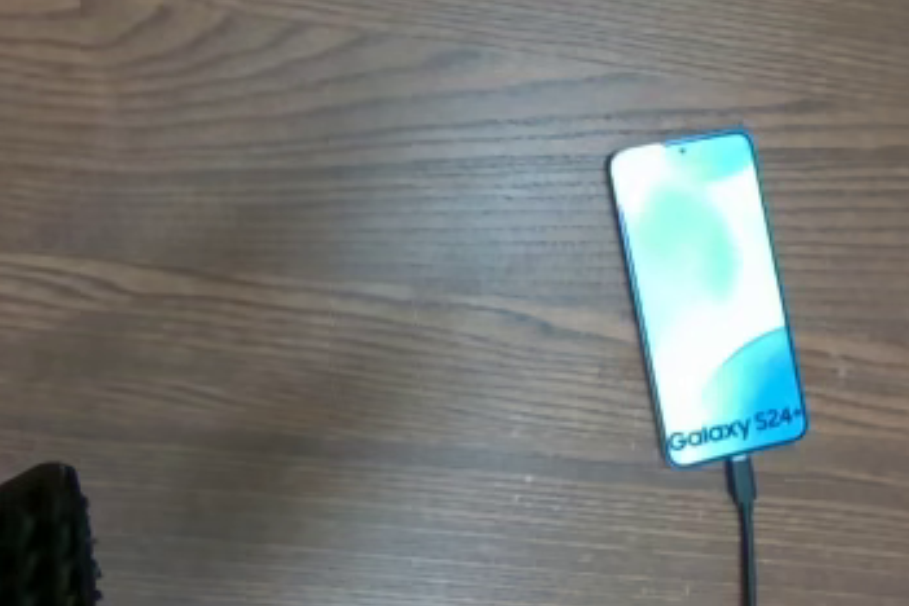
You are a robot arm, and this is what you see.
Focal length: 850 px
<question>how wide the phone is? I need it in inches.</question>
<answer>2.9</answer>
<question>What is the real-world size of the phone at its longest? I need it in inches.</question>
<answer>6.1</answer>
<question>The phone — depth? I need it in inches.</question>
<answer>16.3</answer>
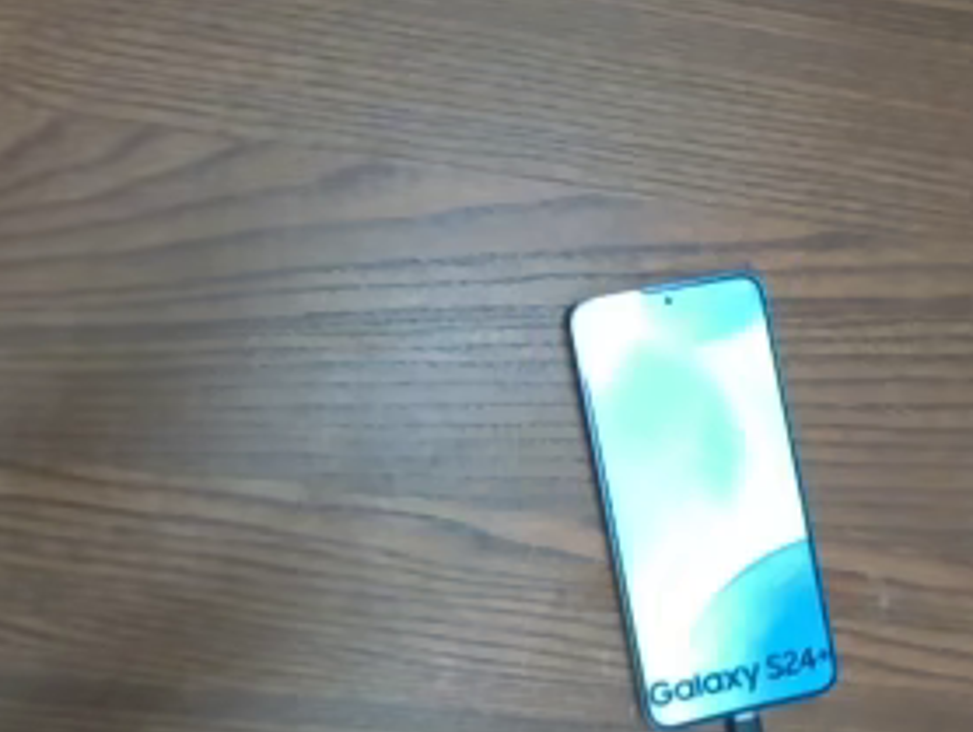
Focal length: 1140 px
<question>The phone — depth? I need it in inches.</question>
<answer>16.3</answer>
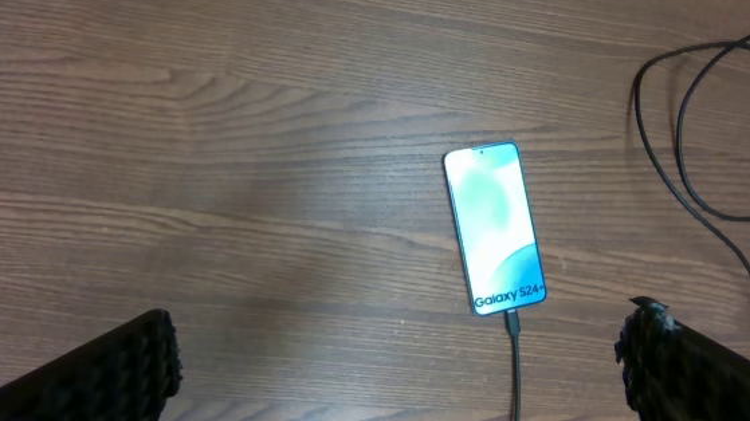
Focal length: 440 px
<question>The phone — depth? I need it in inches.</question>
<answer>16.3</answer>
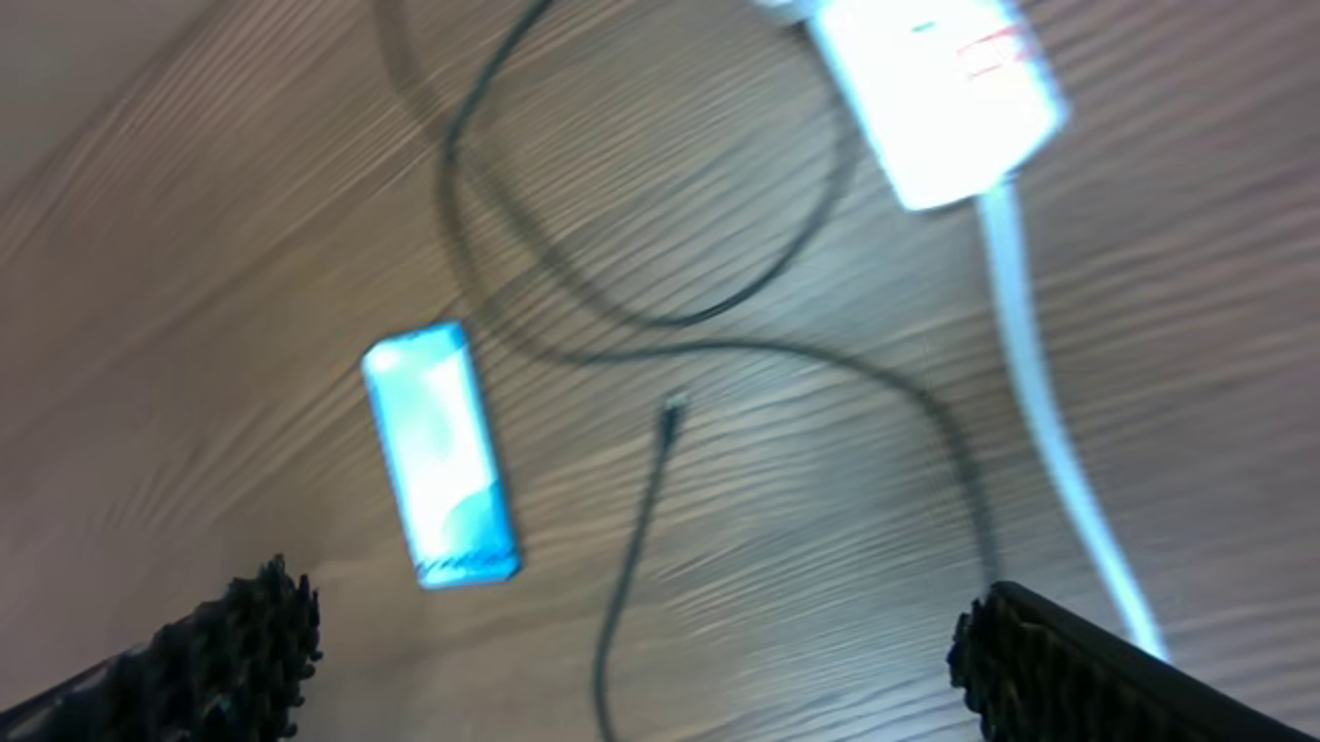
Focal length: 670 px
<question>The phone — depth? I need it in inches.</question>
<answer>16.1</answer>
